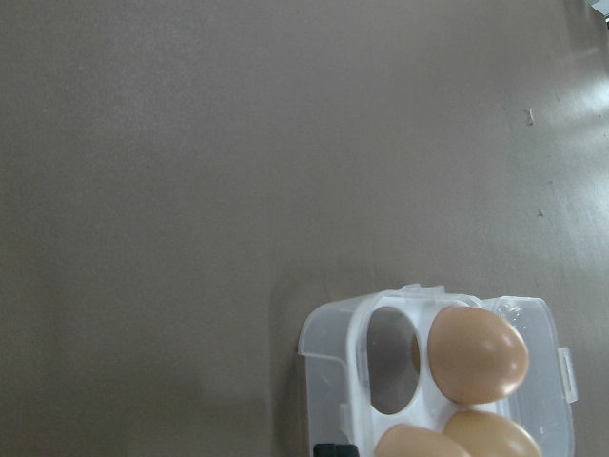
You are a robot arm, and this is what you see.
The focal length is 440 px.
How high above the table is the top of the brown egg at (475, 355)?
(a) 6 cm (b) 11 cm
(a) 6 cm
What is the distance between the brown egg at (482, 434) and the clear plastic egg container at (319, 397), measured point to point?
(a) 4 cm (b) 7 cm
(b) 7 cm
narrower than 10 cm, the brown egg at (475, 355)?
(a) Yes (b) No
(a) Yes
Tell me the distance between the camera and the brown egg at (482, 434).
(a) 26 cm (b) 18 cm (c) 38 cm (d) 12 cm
(b) 18 cm
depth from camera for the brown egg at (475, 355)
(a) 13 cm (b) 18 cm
(b) 18 cm
